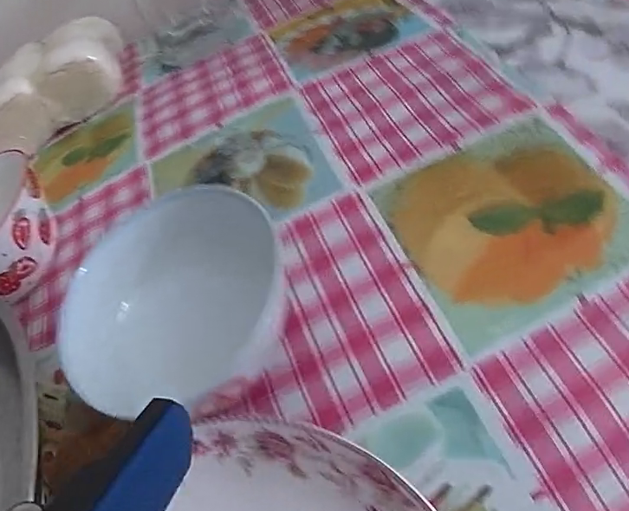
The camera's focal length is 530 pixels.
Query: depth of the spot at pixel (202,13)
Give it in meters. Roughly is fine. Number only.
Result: 0.43
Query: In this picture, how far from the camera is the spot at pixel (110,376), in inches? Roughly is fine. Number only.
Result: 9
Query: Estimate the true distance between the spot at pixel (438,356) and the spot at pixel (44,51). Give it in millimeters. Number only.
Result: 459
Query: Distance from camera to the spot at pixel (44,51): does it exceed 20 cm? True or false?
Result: True
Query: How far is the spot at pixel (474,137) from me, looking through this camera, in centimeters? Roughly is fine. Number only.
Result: 29
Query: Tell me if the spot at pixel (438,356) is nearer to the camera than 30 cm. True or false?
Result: True
